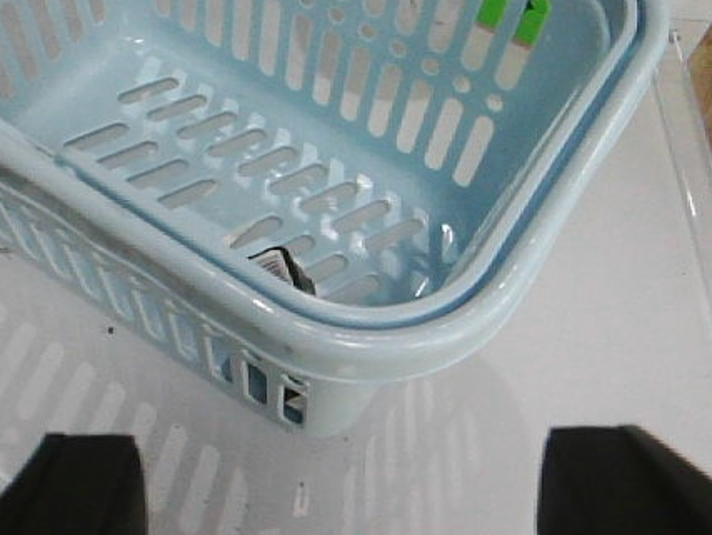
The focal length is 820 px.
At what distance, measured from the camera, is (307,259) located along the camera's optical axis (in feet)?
1.47

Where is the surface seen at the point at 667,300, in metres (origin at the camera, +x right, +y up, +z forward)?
(0.177, -0.019, 0.477)

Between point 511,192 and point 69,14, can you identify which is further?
point 69,14

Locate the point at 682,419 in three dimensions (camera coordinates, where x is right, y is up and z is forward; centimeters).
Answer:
(17.1, -8.0, 44.1)

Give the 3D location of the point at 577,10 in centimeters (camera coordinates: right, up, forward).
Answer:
(9.2, 10.7, 34.7)

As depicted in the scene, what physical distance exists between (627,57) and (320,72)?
0.654 feet

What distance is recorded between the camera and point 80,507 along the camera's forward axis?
0.301 ft

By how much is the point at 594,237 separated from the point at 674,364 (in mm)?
85

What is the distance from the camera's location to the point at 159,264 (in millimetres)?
240

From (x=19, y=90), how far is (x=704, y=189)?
41.2 centimetres

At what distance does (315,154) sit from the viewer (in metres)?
0.49

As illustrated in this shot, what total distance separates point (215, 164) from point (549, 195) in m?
0.26

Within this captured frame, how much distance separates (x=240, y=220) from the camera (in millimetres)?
456

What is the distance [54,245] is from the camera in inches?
14.82

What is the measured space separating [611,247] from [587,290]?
3.6 centimetres

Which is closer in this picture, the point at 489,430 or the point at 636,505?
the point at 636,505

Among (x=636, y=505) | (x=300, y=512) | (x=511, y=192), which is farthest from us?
(x=300, y=512)

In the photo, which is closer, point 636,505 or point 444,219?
point 636,505

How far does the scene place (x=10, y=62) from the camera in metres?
0.44

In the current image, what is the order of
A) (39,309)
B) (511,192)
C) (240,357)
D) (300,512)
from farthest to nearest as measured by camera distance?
(39,309), (300,512), (240,357), (511,192)

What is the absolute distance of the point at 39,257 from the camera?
408mm

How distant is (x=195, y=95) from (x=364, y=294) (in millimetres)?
166

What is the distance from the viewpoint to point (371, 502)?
39.7cm
